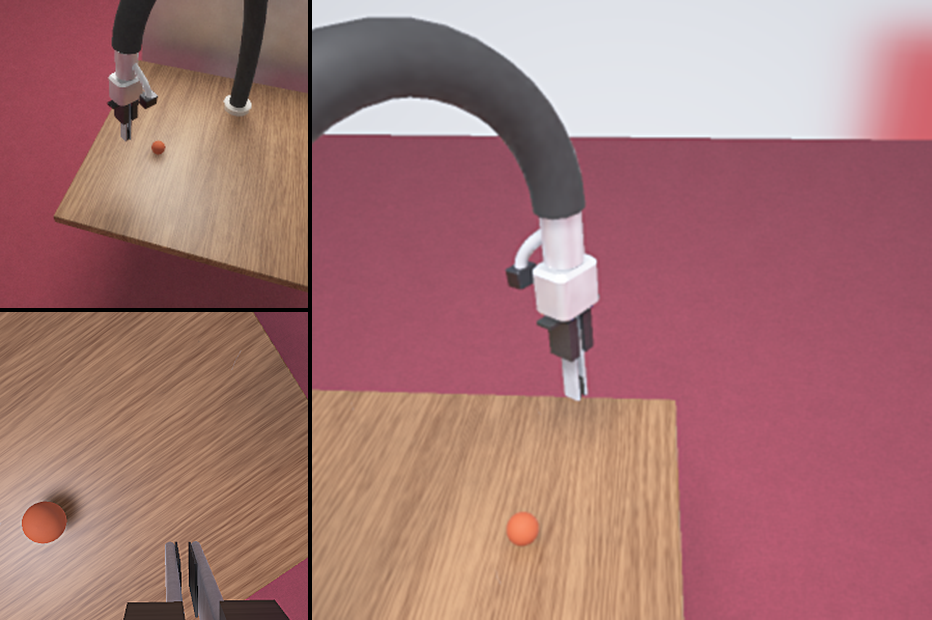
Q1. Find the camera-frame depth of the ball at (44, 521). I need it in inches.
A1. 10.0 inches

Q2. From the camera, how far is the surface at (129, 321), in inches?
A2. 11.0 inches

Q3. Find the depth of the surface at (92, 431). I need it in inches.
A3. 11.3 inches

